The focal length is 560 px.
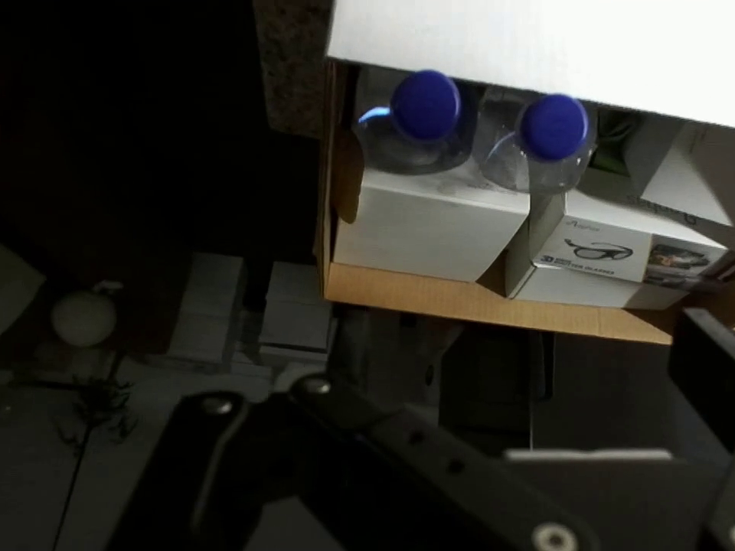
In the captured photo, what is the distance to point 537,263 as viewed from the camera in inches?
19.38

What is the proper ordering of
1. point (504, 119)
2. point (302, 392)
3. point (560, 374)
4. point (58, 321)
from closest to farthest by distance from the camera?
point (302, 392) < point (504, 119) < point (560, 374) < point (58, 321)

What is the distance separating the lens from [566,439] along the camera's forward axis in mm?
1506

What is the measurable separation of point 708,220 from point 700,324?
0.343 metres

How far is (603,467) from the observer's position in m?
0.092

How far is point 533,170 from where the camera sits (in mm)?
300

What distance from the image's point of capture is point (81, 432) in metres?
3.334

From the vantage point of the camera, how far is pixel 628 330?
55.8 cm

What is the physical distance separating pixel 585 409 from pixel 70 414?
3013mm

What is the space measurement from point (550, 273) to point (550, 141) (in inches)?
10.68

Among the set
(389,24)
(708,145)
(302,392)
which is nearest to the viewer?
(302,392)

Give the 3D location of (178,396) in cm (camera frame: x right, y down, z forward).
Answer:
(-113.4, 72.8, 350.4)

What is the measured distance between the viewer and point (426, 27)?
0.878 ft

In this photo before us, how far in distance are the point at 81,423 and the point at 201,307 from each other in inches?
37.48

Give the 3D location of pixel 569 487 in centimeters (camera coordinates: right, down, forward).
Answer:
(3.2, 3.4, 8.7)

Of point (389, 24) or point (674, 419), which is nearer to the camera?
point (389, 24)

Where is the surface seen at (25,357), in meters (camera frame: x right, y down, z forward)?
(-1.729, 0.420, 3.031)

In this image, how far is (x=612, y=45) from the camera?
0.891 ft

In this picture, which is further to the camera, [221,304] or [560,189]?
[221,304]

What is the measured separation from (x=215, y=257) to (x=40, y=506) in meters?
1.674

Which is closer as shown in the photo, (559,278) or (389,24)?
(389,24)

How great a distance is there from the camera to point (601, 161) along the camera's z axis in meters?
0.439

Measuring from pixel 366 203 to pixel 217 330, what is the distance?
297.8 centimetres
